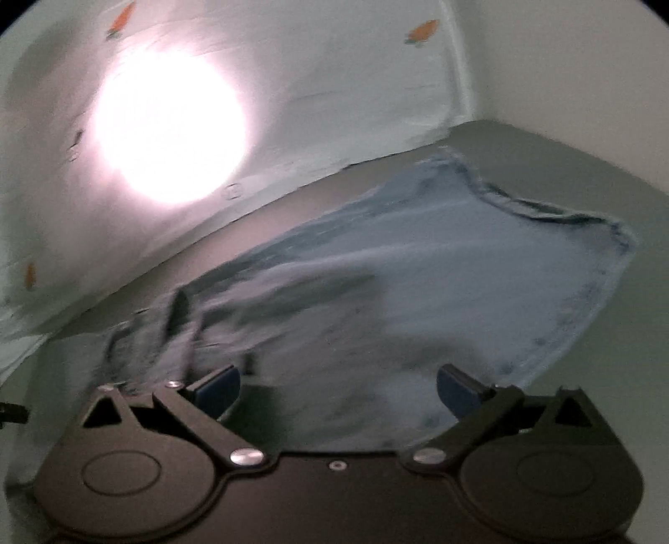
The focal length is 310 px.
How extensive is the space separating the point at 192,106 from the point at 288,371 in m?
0.411

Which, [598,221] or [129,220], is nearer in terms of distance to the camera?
[598,221]

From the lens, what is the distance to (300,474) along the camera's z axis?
5.2cm

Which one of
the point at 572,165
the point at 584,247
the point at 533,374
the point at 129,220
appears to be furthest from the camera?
the point at 129,220

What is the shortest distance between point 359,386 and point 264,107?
1.374ft

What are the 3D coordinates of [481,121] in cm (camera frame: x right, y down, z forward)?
(27.5, -33.3, 51.0)

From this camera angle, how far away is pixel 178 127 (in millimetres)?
385

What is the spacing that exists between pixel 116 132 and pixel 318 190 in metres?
0.359

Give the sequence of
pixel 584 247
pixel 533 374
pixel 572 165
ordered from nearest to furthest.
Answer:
pixel 533 374, pixel 584 247, pixel 572 165

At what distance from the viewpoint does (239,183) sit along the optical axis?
1.562 feet

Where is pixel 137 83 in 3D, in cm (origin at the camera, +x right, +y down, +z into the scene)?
(-31.3, -31.3, 31.8)

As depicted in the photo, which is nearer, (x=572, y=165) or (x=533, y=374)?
(x=533, y=374)

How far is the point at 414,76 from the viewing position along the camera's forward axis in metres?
0.417

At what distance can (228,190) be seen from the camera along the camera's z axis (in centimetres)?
47.8

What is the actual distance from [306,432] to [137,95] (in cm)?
50.6

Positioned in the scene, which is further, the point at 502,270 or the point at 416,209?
the point at 416,209

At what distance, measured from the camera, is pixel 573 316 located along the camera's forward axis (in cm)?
18.3

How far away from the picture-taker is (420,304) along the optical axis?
247 mm

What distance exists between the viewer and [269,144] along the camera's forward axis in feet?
1.472

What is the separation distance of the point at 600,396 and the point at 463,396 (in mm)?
125

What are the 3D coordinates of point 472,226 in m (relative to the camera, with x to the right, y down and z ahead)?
(0.132, -0.064, 0.295)

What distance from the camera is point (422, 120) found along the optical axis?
18.46 inches

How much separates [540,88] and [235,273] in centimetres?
52.1
